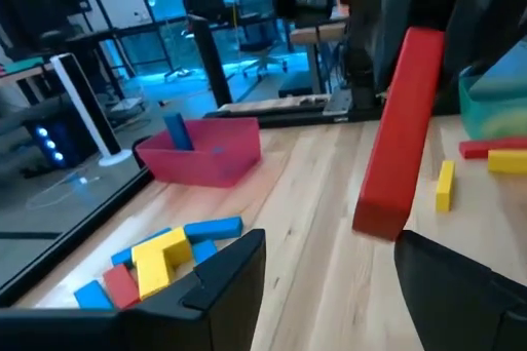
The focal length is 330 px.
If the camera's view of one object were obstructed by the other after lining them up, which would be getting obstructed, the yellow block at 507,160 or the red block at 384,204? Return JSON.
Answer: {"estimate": "the yellow block"}
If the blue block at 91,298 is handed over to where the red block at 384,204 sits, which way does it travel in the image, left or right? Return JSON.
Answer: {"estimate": "right"}
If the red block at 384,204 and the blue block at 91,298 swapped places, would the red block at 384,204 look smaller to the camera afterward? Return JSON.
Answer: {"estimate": "yes"}
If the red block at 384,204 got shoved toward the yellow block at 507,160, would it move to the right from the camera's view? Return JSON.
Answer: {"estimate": "yes"}
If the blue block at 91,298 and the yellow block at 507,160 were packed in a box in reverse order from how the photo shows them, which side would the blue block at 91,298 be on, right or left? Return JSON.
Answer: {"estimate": "right"}
